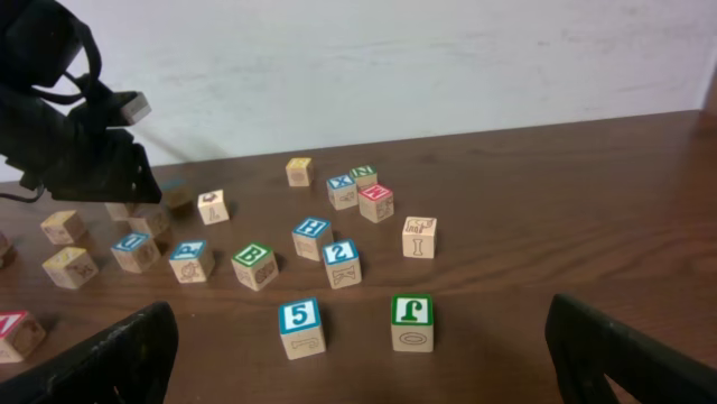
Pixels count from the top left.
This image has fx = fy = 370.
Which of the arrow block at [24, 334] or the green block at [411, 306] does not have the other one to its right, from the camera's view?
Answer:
The green block
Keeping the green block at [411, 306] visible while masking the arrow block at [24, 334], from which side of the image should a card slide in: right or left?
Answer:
Left
